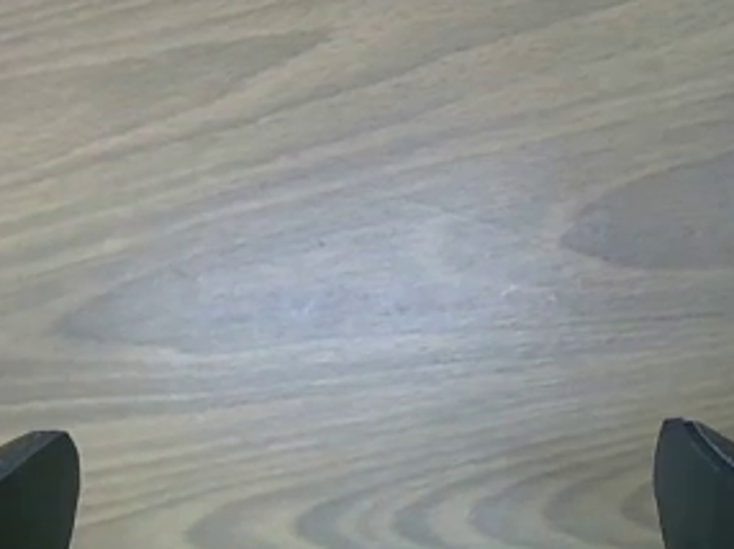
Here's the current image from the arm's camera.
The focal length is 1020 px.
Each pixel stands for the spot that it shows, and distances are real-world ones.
So how far is pixel [155, 473] from pixel [463, 424]? 9.6 cm
What is the distance between the camera and pixel [648, 160]? 24.9 cm
What is the depth value of pixel [483, 540]? 25.9 cm
Which sits in front relative to the camera, pixel [488, 411] or pixel [139, 111]? pixel [488, 411]
Checking: how far is pixel [155, 473] from my camera right now? 29.7 cm
